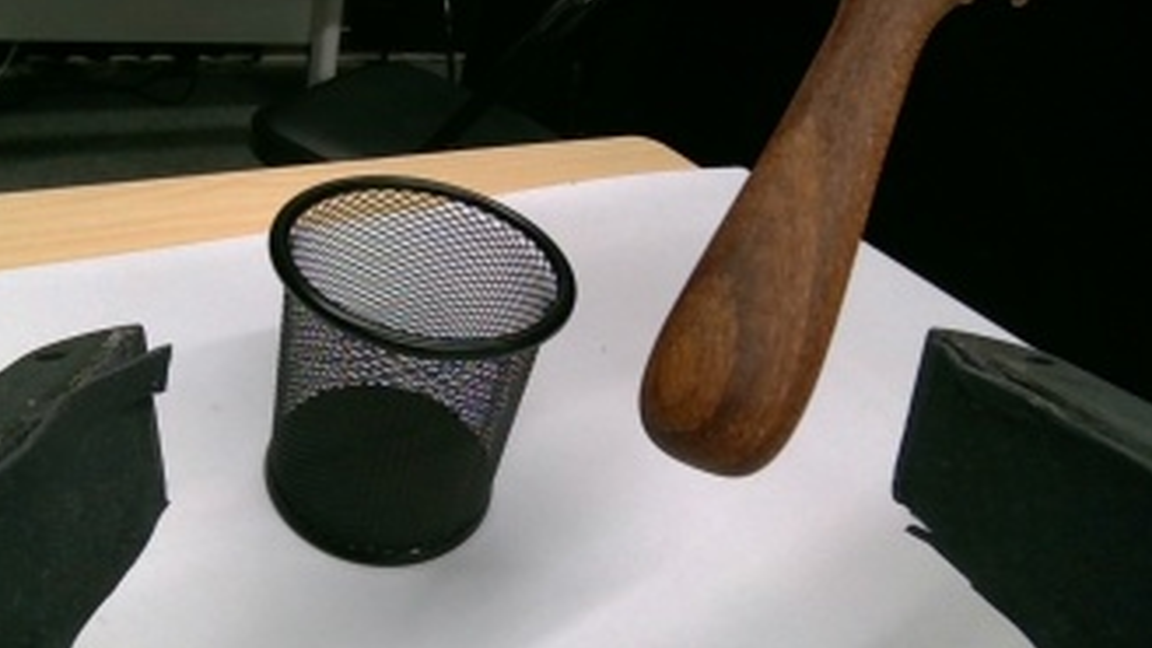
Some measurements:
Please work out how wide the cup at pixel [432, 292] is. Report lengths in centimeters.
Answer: Approximately 7.3cm
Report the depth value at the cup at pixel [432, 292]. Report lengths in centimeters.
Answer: Approximately 27.6cm
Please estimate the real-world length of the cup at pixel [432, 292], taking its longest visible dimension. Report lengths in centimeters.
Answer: Approximately 12.7cm
